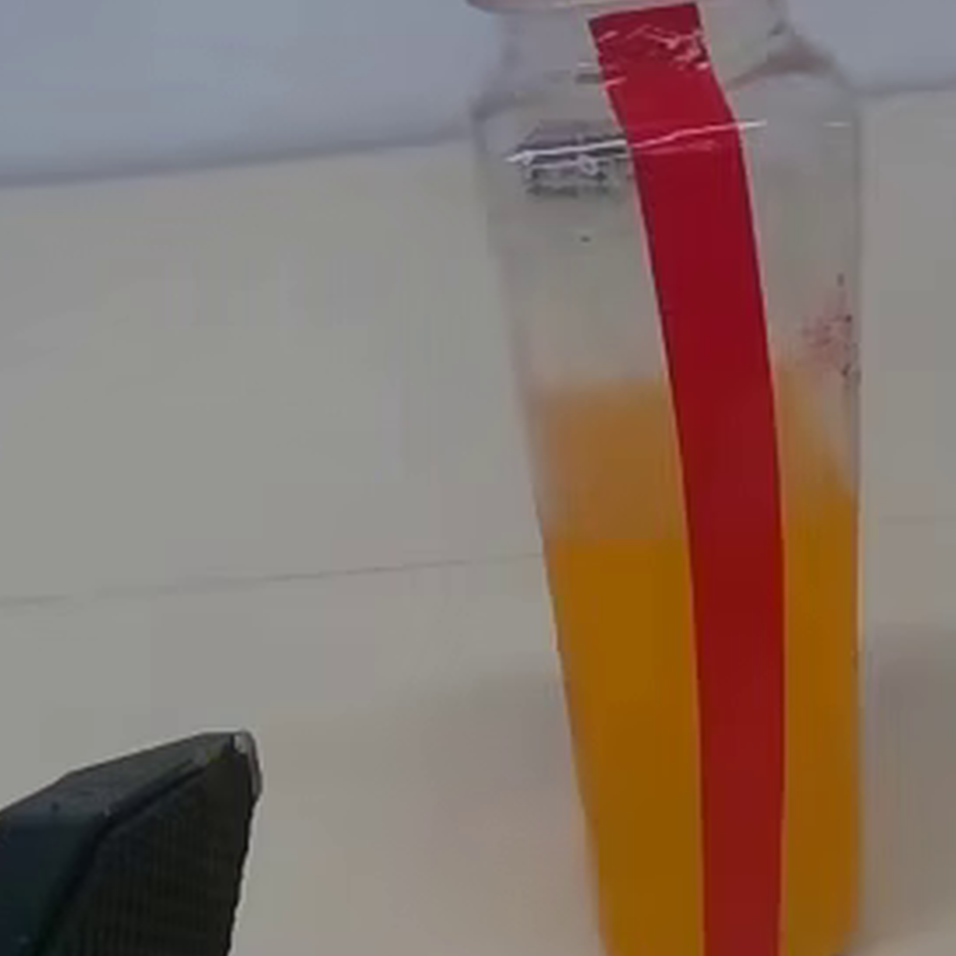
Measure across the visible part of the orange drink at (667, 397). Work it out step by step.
Actual span: about 4.0 cm
Edges: (524, 406), (860, 385)
Span in pixels = sqrt((860 - 524)^2 + (406 - 385)^2) = 337 px
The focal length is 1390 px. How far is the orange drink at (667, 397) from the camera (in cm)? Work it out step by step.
Distance from the camera = focal length * actual span / span in pixels = 1390 * 4.0 / 337 = 16.5 cm
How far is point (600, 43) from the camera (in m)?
0.14
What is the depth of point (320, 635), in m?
0.32
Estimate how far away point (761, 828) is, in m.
0.20
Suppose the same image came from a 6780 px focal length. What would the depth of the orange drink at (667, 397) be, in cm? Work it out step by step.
Distance from the camera = focal length * actual span / span in pixels = 6780 * 4.0 / 337 = 80.5 cm
